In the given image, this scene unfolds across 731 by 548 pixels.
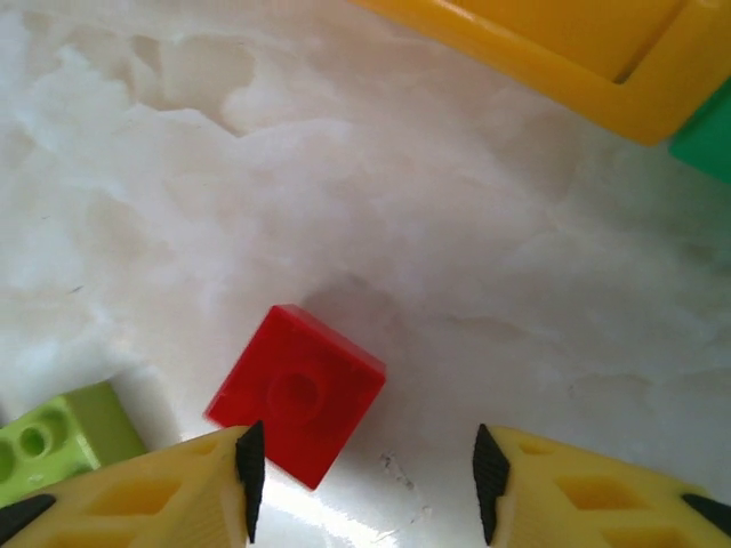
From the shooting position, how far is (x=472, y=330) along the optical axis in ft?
0.41

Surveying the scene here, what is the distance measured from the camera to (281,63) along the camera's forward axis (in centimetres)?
13.2

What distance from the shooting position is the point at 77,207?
0.13 m

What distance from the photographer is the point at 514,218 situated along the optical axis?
0.13 meters

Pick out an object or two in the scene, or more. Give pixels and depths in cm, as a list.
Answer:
- red lego [297, 394]: 10.7 cm

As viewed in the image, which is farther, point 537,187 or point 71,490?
point 537,187

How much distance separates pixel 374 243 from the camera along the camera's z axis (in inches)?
5.04

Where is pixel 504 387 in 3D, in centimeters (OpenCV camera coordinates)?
(3.8, 3.0, 12.4)

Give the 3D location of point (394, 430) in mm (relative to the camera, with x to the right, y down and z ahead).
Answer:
(8, 43, 126)

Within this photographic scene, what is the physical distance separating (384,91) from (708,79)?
0.252 feet

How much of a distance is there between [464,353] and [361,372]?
0.03 m

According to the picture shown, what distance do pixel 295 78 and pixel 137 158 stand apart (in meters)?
0.05

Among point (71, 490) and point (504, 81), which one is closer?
point (71, 490)

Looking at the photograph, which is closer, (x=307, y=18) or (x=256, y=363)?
(x=256, y=363)

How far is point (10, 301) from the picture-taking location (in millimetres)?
134

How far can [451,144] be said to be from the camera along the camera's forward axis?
0.13 m

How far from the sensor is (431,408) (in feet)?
0.41

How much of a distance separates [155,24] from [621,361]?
16.8 cm
